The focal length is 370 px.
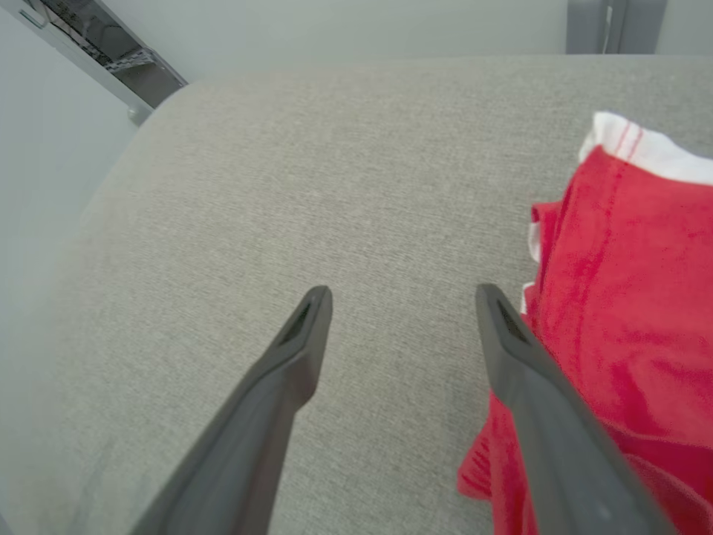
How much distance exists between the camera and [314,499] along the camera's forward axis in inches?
7.29

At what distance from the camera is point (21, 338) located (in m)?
0.389

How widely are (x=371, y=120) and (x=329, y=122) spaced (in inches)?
1.50

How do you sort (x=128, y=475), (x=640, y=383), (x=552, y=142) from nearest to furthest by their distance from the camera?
1. (x=640, y=383)
2. (x=552, y=142)
3. (x=128, y=475)

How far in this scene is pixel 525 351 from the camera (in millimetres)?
79

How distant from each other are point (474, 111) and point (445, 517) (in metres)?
0.235

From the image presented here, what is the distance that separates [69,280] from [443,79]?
0.402 m

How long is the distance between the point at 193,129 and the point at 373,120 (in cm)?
21.6

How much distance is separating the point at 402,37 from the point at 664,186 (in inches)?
23.77

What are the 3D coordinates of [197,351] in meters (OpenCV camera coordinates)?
(-0.108, 0.057, 0.258)

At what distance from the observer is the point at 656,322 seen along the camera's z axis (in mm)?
102

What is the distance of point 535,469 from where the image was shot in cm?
6.4

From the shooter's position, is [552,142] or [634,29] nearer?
[552,142]

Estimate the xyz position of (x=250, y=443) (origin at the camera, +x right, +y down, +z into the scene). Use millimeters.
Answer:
(-19, 31, 66)

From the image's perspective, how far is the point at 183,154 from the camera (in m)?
0.378

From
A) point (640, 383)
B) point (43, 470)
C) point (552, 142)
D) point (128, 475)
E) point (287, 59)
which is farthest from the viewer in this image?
point (287, 59)

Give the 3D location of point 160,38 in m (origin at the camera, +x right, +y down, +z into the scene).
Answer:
(-0.466, -0.545, 0.889)

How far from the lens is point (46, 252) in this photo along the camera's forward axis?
0.735 m

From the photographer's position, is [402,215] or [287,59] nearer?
[402,215]

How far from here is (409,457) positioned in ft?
0.561

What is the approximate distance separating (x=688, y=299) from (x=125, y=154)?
0.530m

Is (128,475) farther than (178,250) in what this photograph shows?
No

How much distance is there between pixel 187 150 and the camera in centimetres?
37.6
